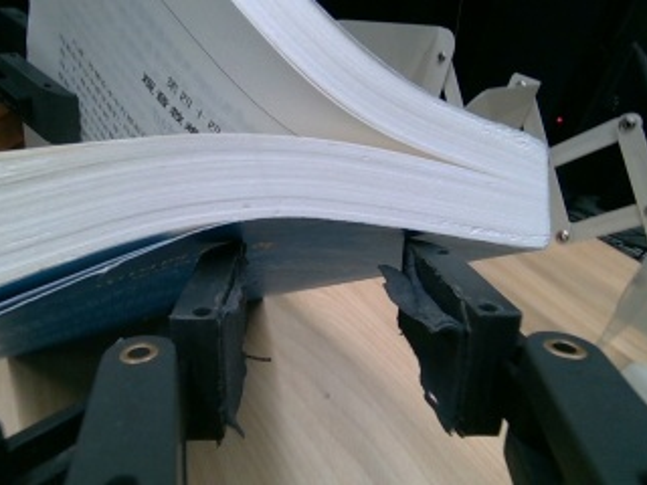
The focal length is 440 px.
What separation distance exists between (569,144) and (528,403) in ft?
1.061

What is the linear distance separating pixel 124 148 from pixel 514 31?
65.44 inches

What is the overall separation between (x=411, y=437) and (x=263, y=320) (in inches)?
4.72

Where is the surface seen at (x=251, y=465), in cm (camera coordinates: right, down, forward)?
(-3.7, 11.5, 22.3)

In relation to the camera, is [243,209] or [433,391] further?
[243,209]

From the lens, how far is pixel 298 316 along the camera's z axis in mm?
315

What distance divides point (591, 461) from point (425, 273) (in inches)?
1.94

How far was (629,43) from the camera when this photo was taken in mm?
1417

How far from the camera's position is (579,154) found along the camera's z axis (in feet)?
1.104

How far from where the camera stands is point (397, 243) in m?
0.133

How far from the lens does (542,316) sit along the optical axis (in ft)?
1.183

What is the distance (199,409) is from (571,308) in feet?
1.236

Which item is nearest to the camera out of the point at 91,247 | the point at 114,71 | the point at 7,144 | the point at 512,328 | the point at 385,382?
the point at 512,328

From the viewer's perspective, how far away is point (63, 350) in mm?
258

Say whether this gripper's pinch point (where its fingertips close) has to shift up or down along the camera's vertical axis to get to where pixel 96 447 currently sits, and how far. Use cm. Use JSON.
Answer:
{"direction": "down", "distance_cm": 1.7}

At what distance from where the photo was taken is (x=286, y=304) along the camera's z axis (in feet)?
1.060

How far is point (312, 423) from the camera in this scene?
0.816 feet

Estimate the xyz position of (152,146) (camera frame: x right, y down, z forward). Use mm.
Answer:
(-41, -23, 102)

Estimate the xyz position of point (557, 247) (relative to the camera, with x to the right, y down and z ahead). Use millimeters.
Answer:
(229, 5, 452)

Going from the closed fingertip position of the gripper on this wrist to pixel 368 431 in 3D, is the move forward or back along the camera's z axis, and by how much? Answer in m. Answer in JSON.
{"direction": "forward", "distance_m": 0.139}

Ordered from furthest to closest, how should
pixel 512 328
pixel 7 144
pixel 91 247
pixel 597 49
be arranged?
1. pixel 597 49
2. pixel 7 144
3. pixel 91 247
4. pixel 512 328

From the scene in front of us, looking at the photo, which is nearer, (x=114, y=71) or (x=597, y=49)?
(x=114, y=71)

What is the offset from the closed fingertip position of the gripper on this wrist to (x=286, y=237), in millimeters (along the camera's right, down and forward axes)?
(-10, -8, 14)

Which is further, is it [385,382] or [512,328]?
[385,382]

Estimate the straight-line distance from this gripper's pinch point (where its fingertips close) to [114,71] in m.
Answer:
0.105

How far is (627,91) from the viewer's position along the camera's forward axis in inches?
57.29

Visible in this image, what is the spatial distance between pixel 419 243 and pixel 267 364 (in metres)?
0.192
